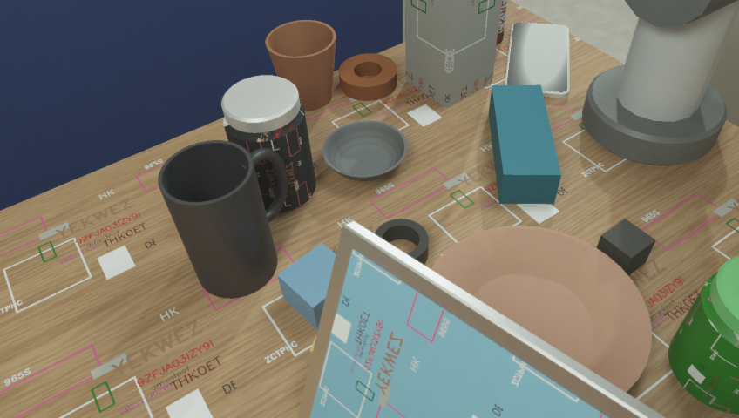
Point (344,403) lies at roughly 321 millimeters from the camera.
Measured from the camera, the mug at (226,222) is 442 millimeters away.
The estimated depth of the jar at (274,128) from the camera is 497 millimeters.
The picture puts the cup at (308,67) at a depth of 624 millimeters.
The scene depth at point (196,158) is 476 millimeters.
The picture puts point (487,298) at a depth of 489 millimeters.
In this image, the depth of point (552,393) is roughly 239 millimeters.
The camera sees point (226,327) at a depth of 487 millimeters.
